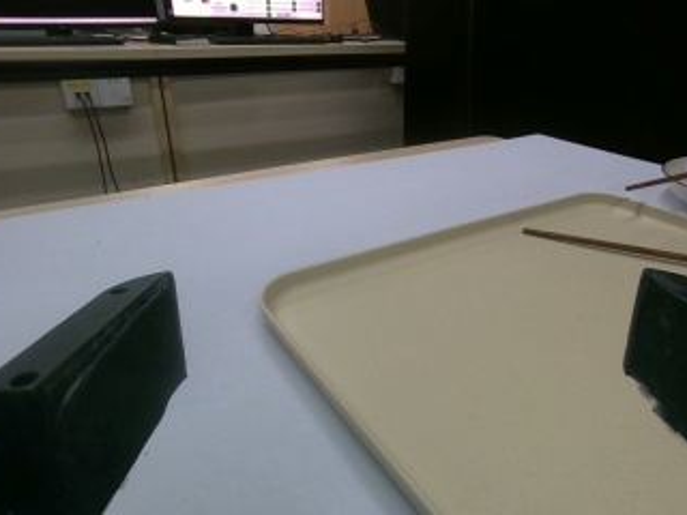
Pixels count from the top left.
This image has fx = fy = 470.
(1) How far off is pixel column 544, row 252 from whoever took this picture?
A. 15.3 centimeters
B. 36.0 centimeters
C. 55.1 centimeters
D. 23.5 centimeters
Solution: B
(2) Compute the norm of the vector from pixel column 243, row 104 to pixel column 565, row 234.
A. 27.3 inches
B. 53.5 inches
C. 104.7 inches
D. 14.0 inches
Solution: B
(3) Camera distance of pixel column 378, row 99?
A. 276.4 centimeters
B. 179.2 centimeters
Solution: B
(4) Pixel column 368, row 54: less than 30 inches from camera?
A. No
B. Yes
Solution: A
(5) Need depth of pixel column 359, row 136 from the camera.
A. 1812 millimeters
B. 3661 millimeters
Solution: A
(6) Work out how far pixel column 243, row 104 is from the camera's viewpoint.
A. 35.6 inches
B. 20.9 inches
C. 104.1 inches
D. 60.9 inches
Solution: D
